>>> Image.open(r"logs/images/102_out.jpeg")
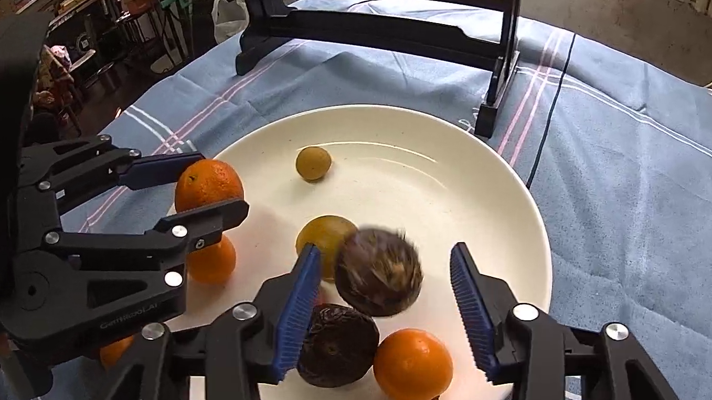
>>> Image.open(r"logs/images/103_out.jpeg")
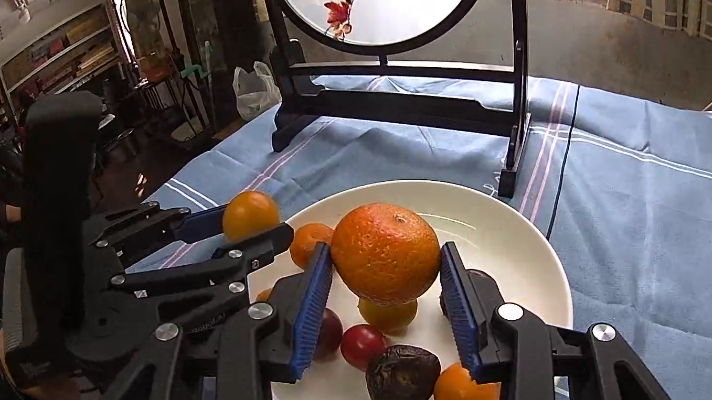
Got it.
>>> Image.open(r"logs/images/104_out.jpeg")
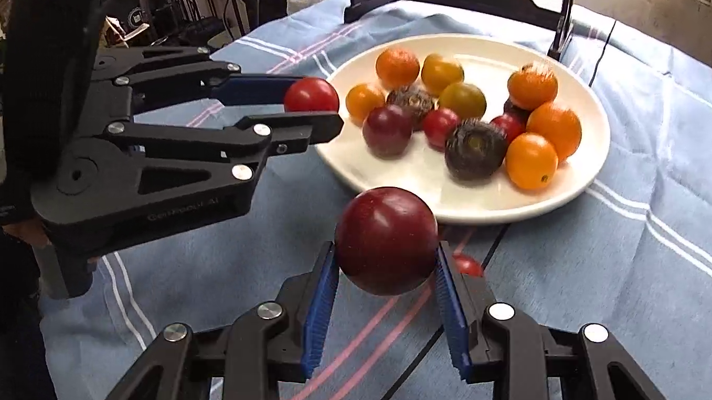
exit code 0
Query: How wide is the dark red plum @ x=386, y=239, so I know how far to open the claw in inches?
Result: 1.4 inches.
